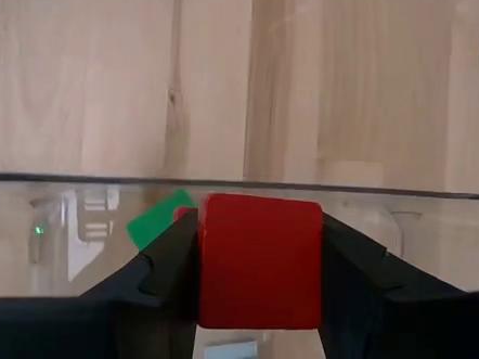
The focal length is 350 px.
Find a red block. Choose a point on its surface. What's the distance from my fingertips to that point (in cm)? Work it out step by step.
Where the fingertips would meet: at (243, 229), depth ~ 11.0 cm
Red block: at (262, 230), depth ~ 8.2 cm
Ahead = object depth - fingertip depth = 8.2 - 11.0 = -2.8 cm
Right of the fingertips ~ 0.2 cm
Down from the fingertips ~ -0.4 cm
Distance = sqrt(ahead**2 + right**2 + down**2) = sqrt((-2.8)**2 + 0.2**2 + (-0.4)**2) = 2.8 cm
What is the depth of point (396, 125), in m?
0.23
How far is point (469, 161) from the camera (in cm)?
24.4
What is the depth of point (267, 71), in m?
0.22
